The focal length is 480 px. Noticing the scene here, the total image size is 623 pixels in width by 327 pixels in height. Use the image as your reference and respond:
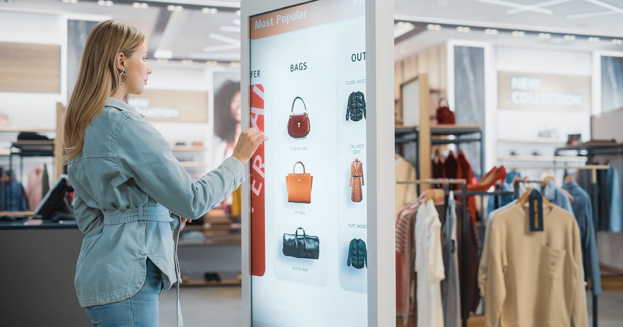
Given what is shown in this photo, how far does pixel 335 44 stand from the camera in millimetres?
1700

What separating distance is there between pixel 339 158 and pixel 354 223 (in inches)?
9.2

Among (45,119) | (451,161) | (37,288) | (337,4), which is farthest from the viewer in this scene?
(45,119)

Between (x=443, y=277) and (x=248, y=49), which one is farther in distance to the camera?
(x=443, y=277)

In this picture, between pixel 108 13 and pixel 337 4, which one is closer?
pixel 337 4

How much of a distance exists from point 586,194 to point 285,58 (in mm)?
3691

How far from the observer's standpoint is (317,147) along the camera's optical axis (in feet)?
5.79

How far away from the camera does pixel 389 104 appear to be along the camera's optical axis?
158 centimetres

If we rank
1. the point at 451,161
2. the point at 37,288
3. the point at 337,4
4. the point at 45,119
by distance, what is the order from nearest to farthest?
the point at 337,4 < the point at 37,288 < the point at 451,161 < the point at 45,119

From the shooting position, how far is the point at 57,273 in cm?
321

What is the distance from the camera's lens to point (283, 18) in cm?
185

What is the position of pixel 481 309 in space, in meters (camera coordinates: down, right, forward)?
(1.42, 1.65, 4.71)

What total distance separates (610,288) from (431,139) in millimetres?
3446

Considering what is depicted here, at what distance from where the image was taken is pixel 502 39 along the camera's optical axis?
7.52 metres

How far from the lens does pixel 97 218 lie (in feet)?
4.74

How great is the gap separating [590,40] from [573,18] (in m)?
1.36

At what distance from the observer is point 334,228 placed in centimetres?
173

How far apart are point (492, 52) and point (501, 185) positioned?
13.3 feet

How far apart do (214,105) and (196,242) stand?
2068mm

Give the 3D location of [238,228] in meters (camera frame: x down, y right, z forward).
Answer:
(0.90, -1.00, 6.65)

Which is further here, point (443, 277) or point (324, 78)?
point (443, 277)

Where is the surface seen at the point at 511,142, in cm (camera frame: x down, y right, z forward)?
(-33, 317, 768)

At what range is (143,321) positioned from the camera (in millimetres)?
1367
